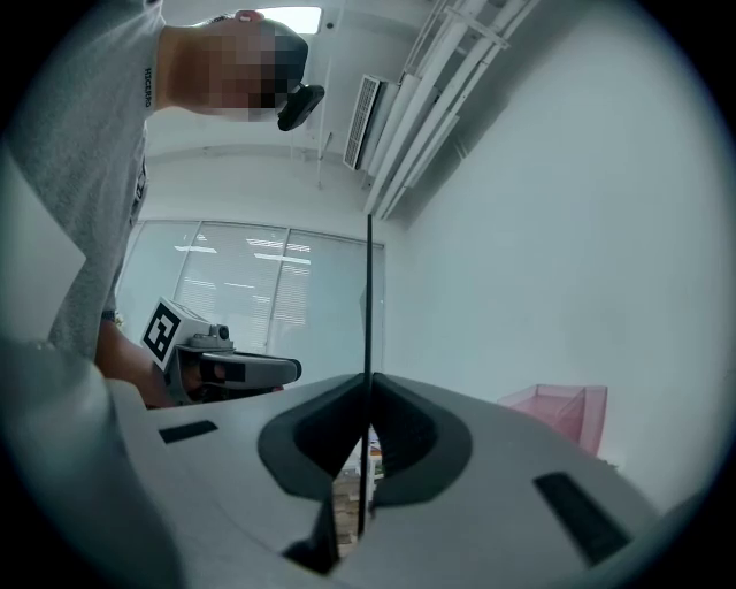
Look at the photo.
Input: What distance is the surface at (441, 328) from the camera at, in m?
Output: 1.255
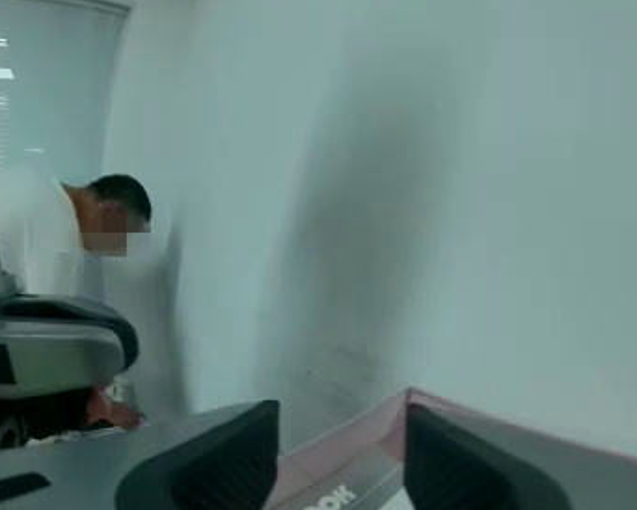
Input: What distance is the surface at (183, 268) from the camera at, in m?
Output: 0.918
